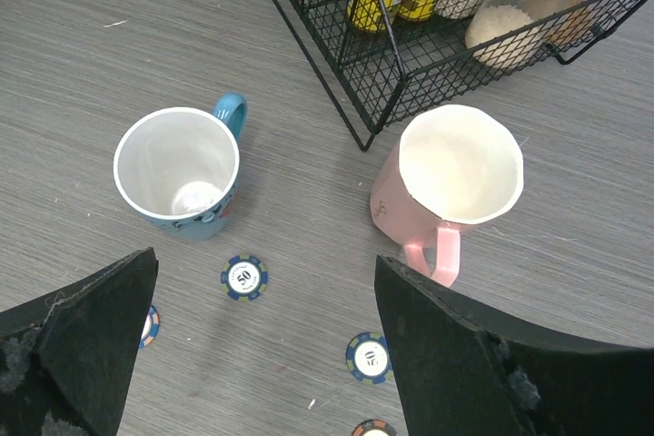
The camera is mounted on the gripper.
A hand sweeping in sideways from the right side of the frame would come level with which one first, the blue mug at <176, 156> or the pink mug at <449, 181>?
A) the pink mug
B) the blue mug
A
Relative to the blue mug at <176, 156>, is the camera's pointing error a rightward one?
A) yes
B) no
A
